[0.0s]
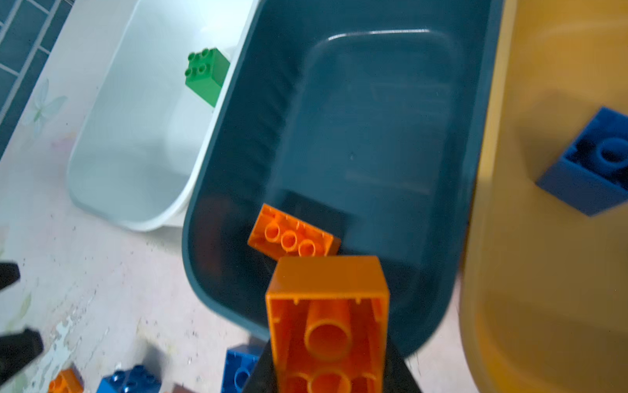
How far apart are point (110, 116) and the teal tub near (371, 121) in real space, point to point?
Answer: 255 mm
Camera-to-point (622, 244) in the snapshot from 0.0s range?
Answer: 137 mm
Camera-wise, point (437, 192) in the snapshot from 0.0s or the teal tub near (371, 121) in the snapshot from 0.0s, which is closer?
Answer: Point (437, 192) in the snapshot from 0.0s
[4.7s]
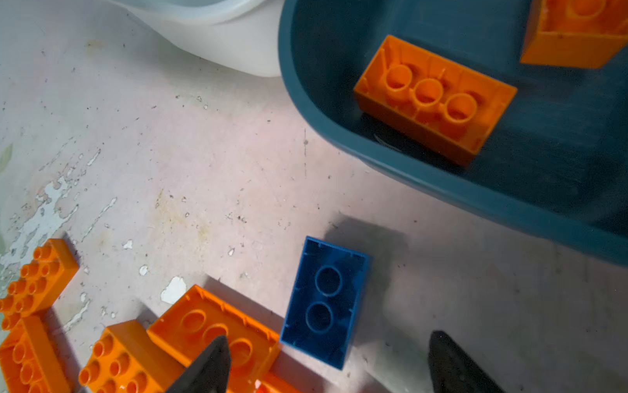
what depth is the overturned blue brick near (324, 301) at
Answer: 125 mm
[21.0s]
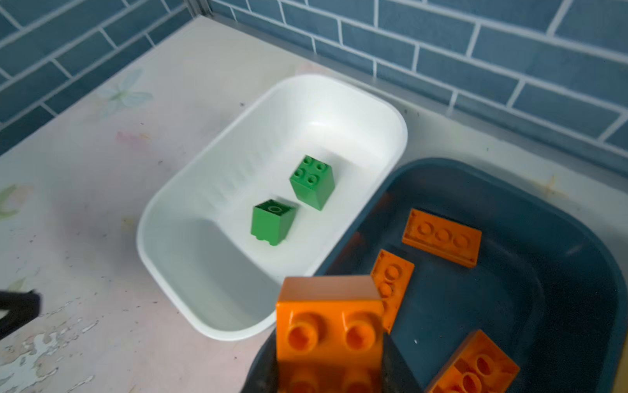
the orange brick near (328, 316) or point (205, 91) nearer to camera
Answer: The orange brick near (328, 316)
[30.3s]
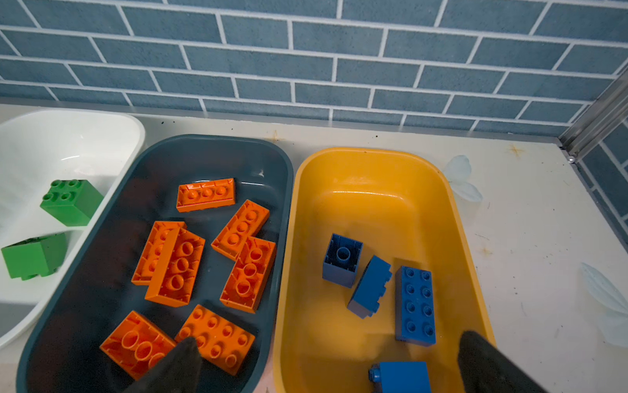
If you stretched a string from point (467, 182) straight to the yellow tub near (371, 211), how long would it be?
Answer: 157 mm
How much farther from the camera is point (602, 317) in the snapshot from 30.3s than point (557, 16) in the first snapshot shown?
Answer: 101 mm
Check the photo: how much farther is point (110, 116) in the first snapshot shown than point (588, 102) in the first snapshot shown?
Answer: 112 mm
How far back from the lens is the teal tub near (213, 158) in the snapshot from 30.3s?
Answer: 323 mm
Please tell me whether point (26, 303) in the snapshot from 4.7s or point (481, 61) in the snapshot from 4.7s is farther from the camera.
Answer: Point (26, 303) in the snapshot from 4.7s
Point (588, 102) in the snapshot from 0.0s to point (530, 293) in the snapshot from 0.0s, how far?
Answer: 119 mm
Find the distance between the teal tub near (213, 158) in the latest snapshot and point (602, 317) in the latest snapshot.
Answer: 464 mm
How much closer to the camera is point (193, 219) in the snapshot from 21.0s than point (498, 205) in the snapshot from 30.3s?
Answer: 66 mm
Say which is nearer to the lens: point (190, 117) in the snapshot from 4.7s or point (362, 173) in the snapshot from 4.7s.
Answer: Point (362, 173) in the snapshot from 4.7s
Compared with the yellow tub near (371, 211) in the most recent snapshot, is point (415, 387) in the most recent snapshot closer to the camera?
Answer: Yes
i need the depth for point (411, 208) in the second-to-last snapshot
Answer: 254 mm
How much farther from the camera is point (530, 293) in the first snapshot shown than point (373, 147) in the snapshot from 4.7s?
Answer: 68 mm
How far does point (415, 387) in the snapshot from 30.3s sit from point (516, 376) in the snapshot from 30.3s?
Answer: 165 mm
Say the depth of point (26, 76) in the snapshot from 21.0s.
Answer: 443 mm
